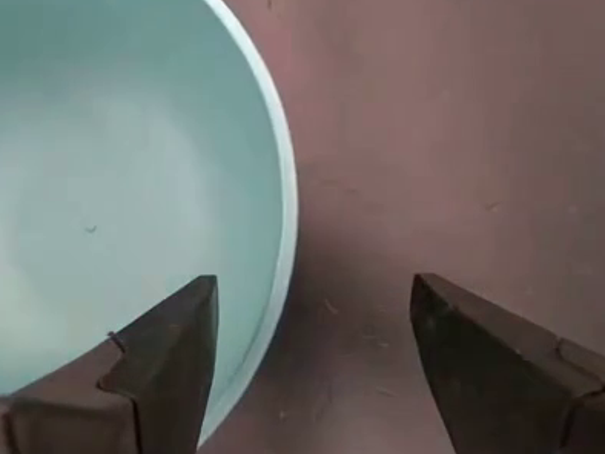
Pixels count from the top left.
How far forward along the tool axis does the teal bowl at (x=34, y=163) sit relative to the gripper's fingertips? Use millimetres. 71 mm
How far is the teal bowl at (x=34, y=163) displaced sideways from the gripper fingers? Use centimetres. left by 9.1 cm
